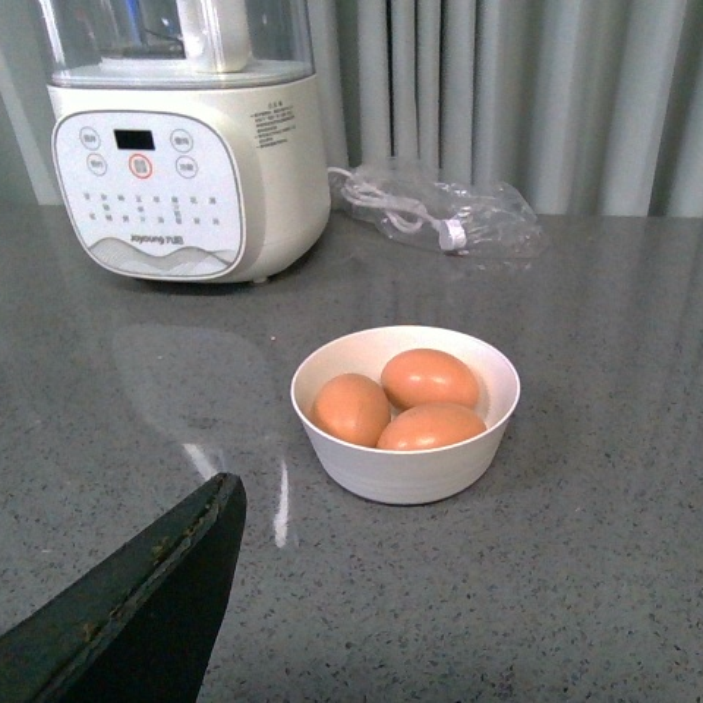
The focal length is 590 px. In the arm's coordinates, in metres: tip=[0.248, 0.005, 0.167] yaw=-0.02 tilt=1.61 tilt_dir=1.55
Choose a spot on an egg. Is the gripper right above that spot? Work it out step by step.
Egg: pixel (429, 425)
Going straight down, the gripper lands: below the image
Offset right in the image ~ -0.006 m
Offset up in the image ~ 0.150 m
Image right, in the arm's axes = (cos(yaw), sin(yaw)) = (cos(-0.02), sin(-0.02)) = (1.000, -0.020)
Image up, in the arm's axes = (-sin(yaw), cos(yaw)) = (0.020, 1.000)
Move = offset right * image right + offset up * image up = -0.006 * (1.000, -0.020) + 0.150 * (0.020, 1.000) = (-0.003, 0.150) m
New position = tip + move = (0.248, 0.005) + (-0.003, 0.150) = (0.245, 0.155) m
Distance to move = sqrt((-0.003)**2 + 0.150**2) = 0.150 m
Lined up (within 0.02 m)? 0.150 >= 0.02, so no
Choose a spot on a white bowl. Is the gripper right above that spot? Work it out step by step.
White bowl: pixel (378, 475)
Going straight down, the gripper lands: below the image
Offset right in the image ~ -0.030 m
Offset up in the image ~ 0.133 m
Image right, in the arm's axes = (cos(yaw), sin(yaw)) = (cos(-0.02), sin(-0.02)) = (1.000, -0.020)
Image up, in the arm's axes = (-sin(yaw), cos(yaw)) = (0.020, 1.000)
Move = offset right * image right + offset up * image up = -0.030 * (1.000, -0.020) + 0.133 * (0.020, 1.000) = (-0.027, 0.134) m
New position = tip + move = (0.248, 0.005) + (-0.027, 0.134) = (0.221, 0.139) m
Distance to move = sqrt((-0.027)**2 + 0.134**2) = 0.137 m
Lined up (within 0.02 m)? 0.137 >= 0.02, so no
